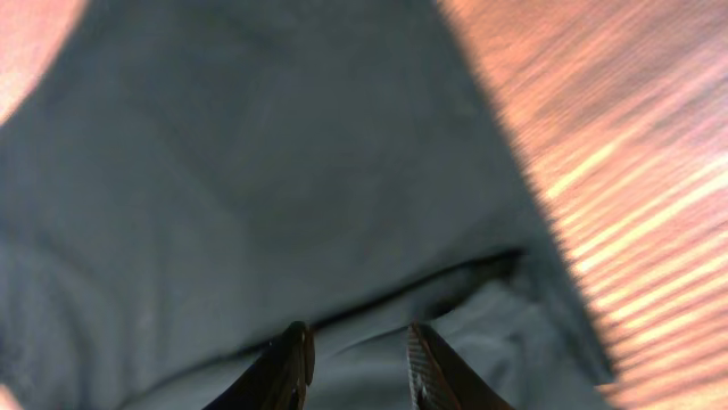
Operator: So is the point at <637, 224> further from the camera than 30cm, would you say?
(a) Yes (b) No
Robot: (b) No
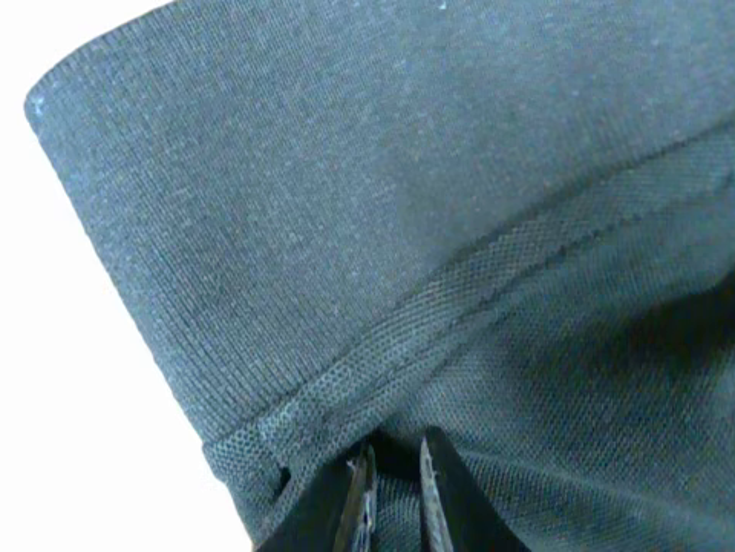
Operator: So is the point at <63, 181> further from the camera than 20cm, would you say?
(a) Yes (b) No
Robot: (b) No
